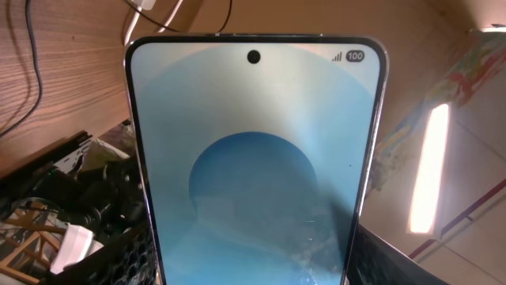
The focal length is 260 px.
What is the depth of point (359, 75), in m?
0.069
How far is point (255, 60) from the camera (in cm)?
6.8
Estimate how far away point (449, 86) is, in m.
2.136
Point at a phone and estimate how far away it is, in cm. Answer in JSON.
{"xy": [255, 106], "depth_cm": 7.3}
